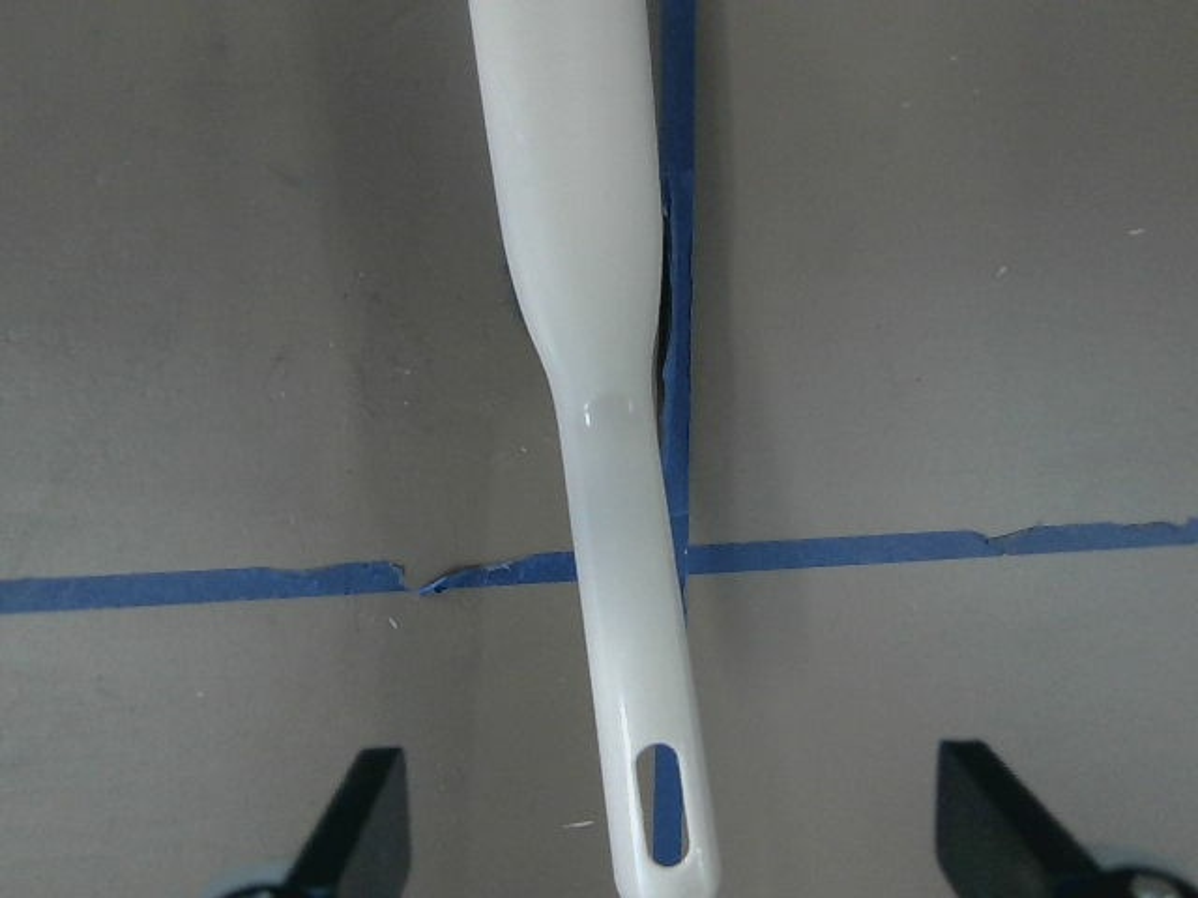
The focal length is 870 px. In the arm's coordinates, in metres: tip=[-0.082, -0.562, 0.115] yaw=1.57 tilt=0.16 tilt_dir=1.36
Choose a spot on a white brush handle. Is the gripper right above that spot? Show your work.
White brush handle: at (564, 64)
Where the gripper would land: (628, 682)
Gap right in the picture ~ -0.010 m
Gap up in the picture ~ 0.138 m
Picture right, in the arm's axes = (cos(yaw), sin(yaw)) = (cos(1.57), sin(1.57)) = (0.001, 1.000)
Picture up, in the arm's axes = (-sin(yaw), cos(yaw)) = (-1.000, 0.001)
Move = gap right * picture right + gap up * picture up = -0.010 * (0.001, 1.000) + 0.138 * (-1.000, 0.001) = (-0.138, -0.010) m
Goal = tip + move = (-0.082, -0.562) + (-0.138, -0.010) = (-0.220, -0.572) m
Distance to move = sqrt((-0.138)**2 + (-0.010)**2) = 0.138 m
Lined up (within 0.02 m)? 0.138 >= 0.02, so no
